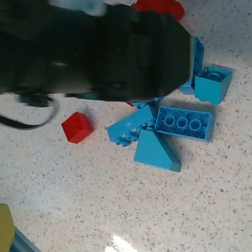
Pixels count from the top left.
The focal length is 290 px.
Operator: nearest to the jaws — the blue wedge brick at (156,150) or the lone red brick at (77,127)?
Robot: The blue wedge brick
